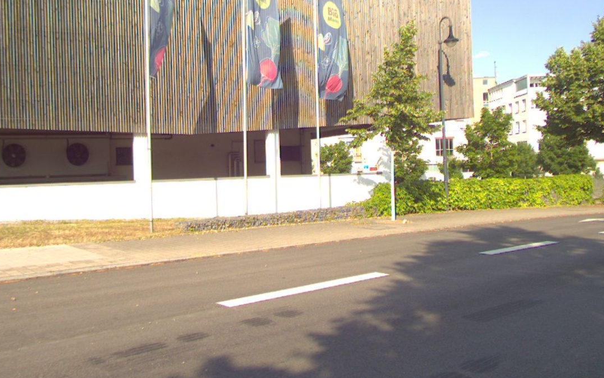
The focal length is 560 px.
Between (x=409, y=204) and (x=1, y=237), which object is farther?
(x=409, y=204)

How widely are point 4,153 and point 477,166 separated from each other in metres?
28.1

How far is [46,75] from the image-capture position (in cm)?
1526

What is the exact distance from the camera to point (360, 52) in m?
20.2

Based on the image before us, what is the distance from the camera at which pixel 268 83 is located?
1610 centimetres

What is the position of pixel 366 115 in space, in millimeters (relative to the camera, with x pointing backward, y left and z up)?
(-20370, -2281, 2560)

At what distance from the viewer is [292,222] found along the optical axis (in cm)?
1520

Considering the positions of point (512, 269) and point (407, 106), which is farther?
point (407, 106)

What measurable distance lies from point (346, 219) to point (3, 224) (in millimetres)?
9622

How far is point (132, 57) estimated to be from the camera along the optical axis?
16.4 meters

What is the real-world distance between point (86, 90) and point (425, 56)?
1262 cm

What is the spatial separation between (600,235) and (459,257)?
551 centimetres

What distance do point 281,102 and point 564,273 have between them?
39.1 feet

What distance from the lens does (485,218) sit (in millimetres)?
17256

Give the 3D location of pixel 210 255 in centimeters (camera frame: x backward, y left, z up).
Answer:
(-980, 164, -114)

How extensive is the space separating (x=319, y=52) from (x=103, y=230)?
8.67 meters

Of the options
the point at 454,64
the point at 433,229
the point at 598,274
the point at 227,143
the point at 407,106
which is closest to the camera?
the point at 598,274

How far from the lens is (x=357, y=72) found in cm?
2013

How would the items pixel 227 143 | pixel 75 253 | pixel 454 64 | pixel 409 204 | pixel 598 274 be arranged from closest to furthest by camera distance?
pixel 598 274 < pixel 75 253 < pixel 409 204 < pixel 454 64 < pixel 227 143

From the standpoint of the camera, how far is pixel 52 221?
15.2 metres

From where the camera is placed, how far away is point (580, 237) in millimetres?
13068

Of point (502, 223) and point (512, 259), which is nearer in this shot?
point (512, 259)

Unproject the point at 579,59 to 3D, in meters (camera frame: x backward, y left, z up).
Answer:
(-24.02, -11.33, 5.15)
